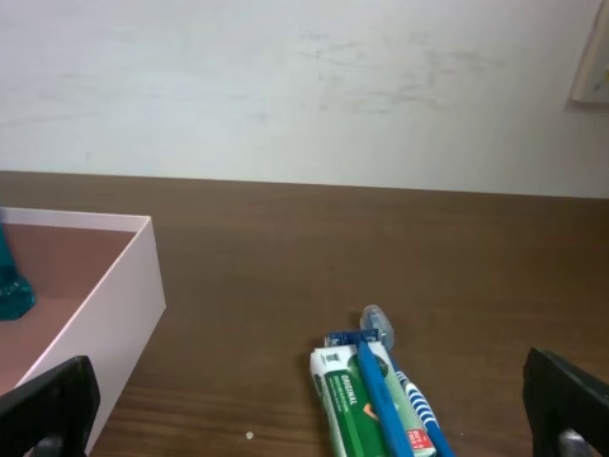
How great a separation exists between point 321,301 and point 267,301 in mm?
51

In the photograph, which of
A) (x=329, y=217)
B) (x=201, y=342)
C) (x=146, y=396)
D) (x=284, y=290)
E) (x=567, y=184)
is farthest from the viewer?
(x=567, y=184)

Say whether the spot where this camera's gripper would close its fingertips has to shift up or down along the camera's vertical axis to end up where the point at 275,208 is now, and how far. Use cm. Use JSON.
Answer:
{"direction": "up", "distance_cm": 6.1}

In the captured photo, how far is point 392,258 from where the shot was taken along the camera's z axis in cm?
45.9

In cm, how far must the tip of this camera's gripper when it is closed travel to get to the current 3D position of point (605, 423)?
5.8

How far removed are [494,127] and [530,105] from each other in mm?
52

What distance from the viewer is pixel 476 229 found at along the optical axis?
0.527m

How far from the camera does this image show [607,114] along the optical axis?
56.2cm

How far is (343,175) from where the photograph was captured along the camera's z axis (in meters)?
0.624

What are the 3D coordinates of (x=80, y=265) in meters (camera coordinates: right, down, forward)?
(-0.191, 0.032, 0.346)

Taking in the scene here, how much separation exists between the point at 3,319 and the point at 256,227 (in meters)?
0.270

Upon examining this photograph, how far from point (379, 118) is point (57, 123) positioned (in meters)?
0.470

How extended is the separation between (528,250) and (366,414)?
0.337 meters

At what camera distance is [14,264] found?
1.106 ft

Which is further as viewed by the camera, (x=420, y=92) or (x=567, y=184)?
(x=567, y=184)

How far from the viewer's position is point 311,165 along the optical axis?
617mm

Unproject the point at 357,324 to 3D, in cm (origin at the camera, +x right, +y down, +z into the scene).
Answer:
(4.6, 8.4, 36.5)

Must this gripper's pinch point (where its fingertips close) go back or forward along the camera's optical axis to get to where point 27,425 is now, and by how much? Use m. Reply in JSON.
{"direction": "back", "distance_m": 0.027}

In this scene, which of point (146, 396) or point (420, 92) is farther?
point (420, 92)

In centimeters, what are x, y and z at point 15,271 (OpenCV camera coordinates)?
(-24.4, 3.6, 33.9)

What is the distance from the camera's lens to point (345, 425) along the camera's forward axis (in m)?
0.244

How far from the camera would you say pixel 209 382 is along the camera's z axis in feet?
0.991

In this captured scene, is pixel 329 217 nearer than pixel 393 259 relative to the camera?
No

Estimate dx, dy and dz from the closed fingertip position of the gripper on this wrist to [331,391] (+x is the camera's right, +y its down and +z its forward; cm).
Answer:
(2.0, 7.0, 17.0)

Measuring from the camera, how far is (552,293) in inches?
16.35

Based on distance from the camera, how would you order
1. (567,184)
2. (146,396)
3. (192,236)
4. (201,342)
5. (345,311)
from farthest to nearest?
1. (567,184)
2. (192,236)
3. (345,311)
4. (201,342)
5. (146,396)

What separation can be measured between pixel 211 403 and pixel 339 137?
1.359 ft
